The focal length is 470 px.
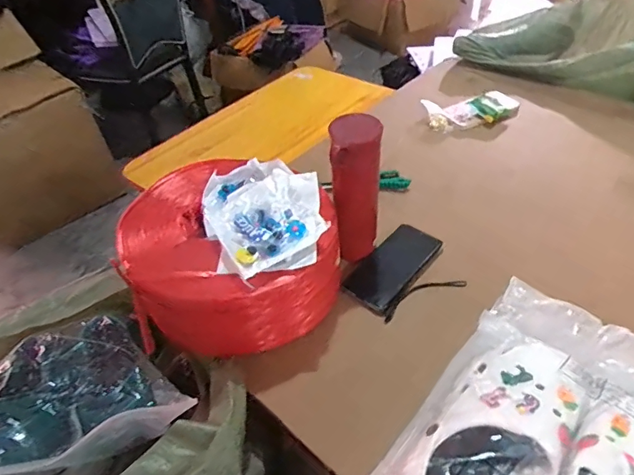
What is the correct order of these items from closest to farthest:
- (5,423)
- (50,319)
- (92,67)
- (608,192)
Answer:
(5,423) < (50,319) < (608,192) < (92,67)

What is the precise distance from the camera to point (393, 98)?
1.04 metres

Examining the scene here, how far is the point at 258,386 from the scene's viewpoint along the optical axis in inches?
22.67

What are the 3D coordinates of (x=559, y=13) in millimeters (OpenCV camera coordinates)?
(596, -550, 1150)

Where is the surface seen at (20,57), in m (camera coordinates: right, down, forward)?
(-1.043, -0.632, 1.632)

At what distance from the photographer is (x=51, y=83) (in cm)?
167.9

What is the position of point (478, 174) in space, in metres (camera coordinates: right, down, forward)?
(0.300, -0.118, 0.874)

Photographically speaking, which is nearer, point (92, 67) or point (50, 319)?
point (50, 319)

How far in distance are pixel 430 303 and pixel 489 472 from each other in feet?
0.92

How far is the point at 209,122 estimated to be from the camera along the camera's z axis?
1040 millimetres

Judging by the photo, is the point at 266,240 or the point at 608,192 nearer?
the point at 266,240

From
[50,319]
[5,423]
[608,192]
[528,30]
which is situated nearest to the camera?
[5,423]

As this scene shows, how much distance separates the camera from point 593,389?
0.47 meters

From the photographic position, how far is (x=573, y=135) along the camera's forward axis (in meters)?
0.89

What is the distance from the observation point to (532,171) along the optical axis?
852 mm

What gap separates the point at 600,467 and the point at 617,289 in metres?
0.39

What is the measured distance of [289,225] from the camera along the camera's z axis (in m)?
0.56

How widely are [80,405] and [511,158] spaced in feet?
2.63

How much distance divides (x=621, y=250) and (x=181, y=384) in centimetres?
69.6

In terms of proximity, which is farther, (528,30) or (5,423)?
(528,30)

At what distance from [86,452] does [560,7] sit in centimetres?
132.8

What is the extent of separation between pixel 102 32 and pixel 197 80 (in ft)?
1.83

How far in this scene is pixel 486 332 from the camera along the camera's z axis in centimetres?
56.1
